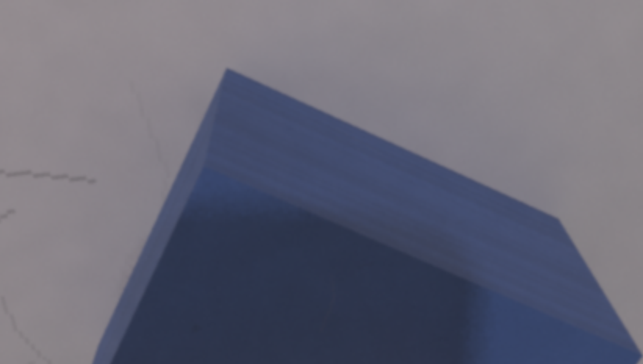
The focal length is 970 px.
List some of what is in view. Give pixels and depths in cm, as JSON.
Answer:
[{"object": "block", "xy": [332, 350], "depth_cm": 12.6}]

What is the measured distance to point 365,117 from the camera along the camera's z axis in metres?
0.16

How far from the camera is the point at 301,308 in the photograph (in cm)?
12.3

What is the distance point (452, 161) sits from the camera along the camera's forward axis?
6.43 inches

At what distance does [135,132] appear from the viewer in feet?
0.52

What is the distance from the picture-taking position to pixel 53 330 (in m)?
0.17
